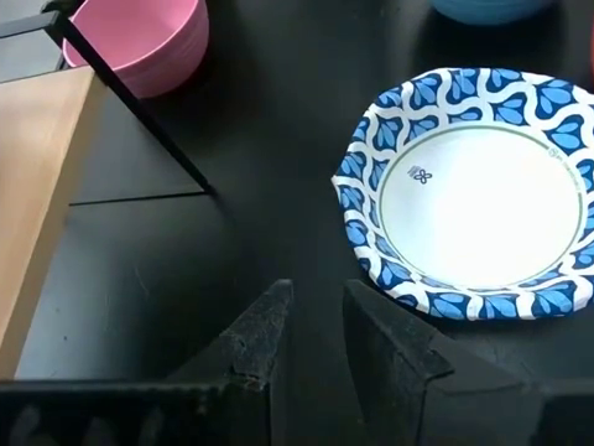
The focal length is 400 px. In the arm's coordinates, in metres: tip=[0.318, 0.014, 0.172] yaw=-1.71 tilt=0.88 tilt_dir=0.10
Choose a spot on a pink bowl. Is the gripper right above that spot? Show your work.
Pink bowl: pixel (147, 35)
Going straight down, the gripper lands at: (373, 381)
Error right in the image ≈ -0.204 m
Error up in the image ≈ 0.359 m
Image right, in the arm's axes = (cos(yaw), sin(yaw)) = (cos(-1.71), sin(-1.71)) = (-0.139, -0.990)
Image up, in the arm's axes = (-sin(yaw), cos(yaw)) = (0.990, -0.139)
Move = error right × image right + error up × image up = -0.204 × (-0.139, -0.990) + 0.359 × (0.990, -0.139) = (0.384, 0.152) m
Goal = tip + move = (0.318, 0.014) + (0.384, 0.152) = (0.702, 0.166) m
Length of the move = √(0.384² + 0.152²) = 0.413 m
Lined up (within 0.02 m)? 0.413 ≥ 0.02, so no
